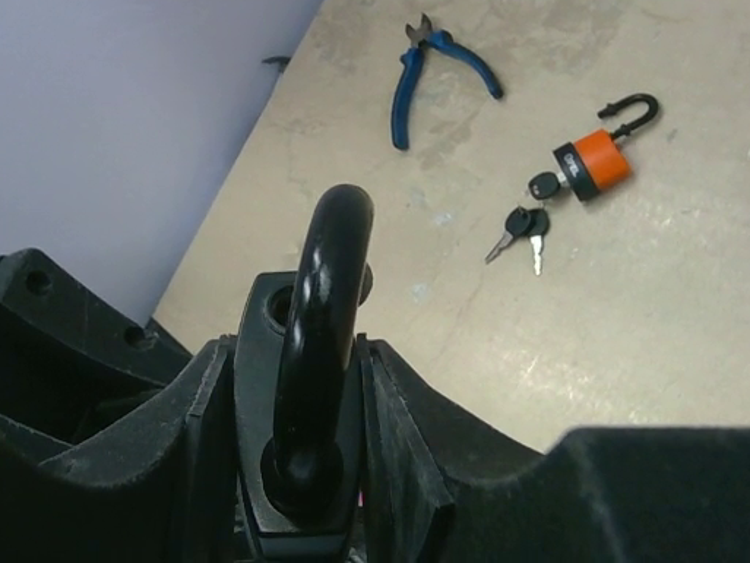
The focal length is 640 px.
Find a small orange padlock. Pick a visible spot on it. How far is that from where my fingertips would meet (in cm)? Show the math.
Where the fingertips would meet: pixel (301, 333), depth: about 14.8 cm
Small orange padlock: pixel (592, 164), depth: about 47.7 cm
Ahead = object depth - fingertip depth = 47.7 - 14.8 = 32.9 cm
Right of the fingertips: about 21.5 cm
Down from the fingertips: about -6.8 cm
Straight-line distance = sqrt(ahead^2 + right^2 + down^2) = sqrt(32.9^2 + 21.5^2 + (-6.8)^2) = 39.9 cm
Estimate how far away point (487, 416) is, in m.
0.480
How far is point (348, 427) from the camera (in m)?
0.112
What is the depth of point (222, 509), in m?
0.093
